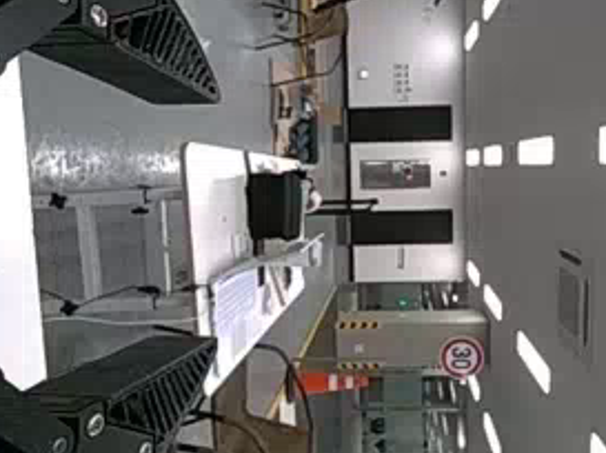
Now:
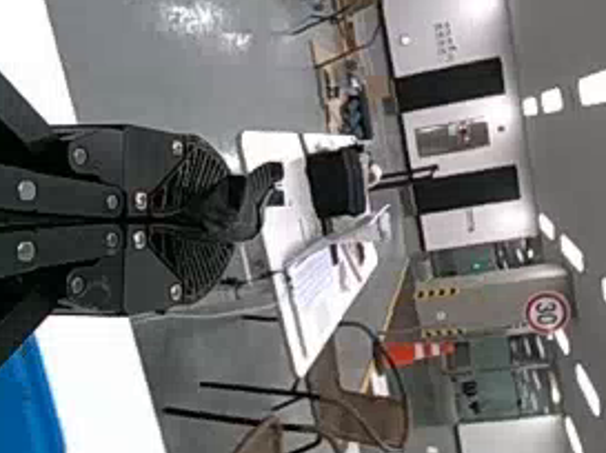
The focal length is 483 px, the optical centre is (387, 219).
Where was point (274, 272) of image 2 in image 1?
[197, 286]
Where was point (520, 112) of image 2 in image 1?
[463, 160]
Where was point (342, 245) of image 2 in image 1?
[271, 267]
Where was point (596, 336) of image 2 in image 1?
[505, 385]
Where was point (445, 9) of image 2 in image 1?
[405, 53]
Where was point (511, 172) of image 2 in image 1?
[447, 216]
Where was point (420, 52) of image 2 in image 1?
[377, 88]
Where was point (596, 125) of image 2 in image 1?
[529, 184]
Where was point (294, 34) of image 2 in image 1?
[255, 49]
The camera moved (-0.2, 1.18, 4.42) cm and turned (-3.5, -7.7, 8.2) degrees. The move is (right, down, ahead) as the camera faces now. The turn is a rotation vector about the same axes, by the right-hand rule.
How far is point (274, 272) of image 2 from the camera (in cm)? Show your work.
In image 1: (197, 286)
Lens distortion: small
With the camera's turn undone = (197, 286) rotated by (3.5, 7.7, -8.2) degrees = (278, 275)
Parallax in x = 278 - 274 = 4 px, too small to triangulate
Depth ≈ 110.3 cm
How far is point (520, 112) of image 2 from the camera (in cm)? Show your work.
In image 1: (463, 160)
Lens distortion: small
With the camera's turn undone = (463, 160) rotated by (3.5, 7.7, -8.2) degrees = (520, 112)
Parallax in x = 520 - 520 = 0 px, too small to triangulate
Depth ≈ 824.4 cm
